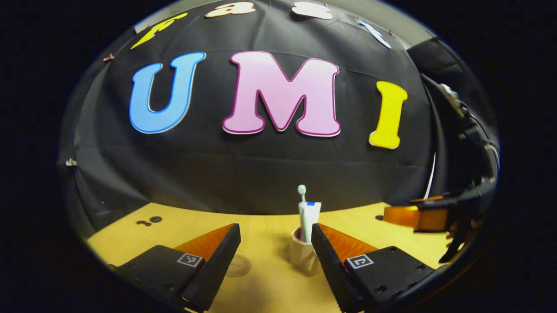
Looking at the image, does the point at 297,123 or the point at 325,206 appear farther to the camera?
the point at 325,206

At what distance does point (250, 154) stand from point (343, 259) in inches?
15.74

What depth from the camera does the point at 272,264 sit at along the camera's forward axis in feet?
0.813

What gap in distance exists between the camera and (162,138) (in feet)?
1.223

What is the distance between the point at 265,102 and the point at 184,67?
0.324m

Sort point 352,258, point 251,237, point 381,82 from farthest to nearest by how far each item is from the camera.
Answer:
1. point 381,82
2. point 251,237
3. point 352,258

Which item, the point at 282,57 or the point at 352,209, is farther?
the point at 352,209

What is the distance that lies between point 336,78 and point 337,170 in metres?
0.369

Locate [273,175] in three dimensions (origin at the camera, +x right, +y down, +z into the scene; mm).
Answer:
(-17, 69, 463)

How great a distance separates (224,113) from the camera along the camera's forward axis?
1.299 feet

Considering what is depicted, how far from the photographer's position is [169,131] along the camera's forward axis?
371 millimetres

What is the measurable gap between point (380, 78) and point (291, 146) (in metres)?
0.523

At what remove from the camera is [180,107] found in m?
0.355

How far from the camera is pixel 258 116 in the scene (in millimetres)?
413

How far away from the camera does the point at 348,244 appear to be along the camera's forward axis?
3.62 inches

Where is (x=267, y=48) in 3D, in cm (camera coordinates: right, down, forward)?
(-3.6, -41.9, 37.2)

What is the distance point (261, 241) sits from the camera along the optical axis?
34.3 centimetres

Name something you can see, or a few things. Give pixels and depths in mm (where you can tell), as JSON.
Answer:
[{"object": "pale toothbrush", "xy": [301, 192]}, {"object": "round coaster", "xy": [238, 266], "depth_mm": 230}, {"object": "beige cup", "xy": [300, 254], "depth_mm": 235}, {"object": "wooden desktop", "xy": [264, 291]}, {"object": "white toothpaste tube", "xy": [310, 216]}]
